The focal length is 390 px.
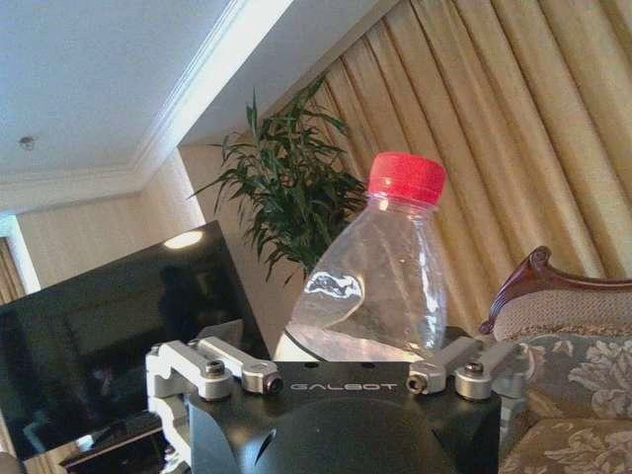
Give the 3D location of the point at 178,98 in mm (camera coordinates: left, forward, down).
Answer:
(843, 2437, -901)

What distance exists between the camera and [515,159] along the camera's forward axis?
190.5 cm

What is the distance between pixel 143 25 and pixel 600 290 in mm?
2181

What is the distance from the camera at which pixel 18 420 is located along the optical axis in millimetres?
2095

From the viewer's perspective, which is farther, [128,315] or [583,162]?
[128,315]

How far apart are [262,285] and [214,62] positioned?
146.9 cm

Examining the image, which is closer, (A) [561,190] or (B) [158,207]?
(A) [561,190]

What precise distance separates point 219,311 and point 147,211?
1332 mm

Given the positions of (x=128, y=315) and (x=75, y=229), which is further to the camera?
(x=75, y=229)

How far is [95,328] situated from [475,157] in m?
2.38

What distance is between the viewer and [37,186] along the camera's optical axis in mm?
2705

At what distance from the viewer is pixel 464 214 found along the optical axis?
216.2 cm

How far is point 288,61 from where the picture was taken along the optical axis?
217.8 cm

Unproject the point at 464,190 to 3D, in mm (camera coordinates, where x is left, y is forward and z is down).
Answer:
(-848, 2129, -277)

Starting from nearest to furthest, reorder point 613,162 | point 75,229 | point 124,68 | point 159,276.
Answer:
point 613,162, point 124,68, point 159,276, point 75,229

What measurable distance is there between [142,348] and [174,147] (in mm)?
1336

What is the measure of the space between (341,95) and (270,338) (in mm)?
1716

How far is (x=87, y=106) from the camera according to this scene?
218.3 centimetres

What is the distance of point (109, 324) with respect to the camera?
2.29 metres

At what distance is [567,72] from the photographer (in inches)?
66.28

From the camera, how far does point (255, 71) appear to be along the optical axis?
212.7 centimetres

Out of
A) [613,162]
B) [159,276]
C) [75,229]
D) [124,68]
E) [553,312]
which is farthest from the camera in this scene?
[75,229]

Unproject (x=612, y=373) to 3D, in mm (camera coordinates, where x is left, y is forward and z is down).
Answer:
(-887, 1127, 393)
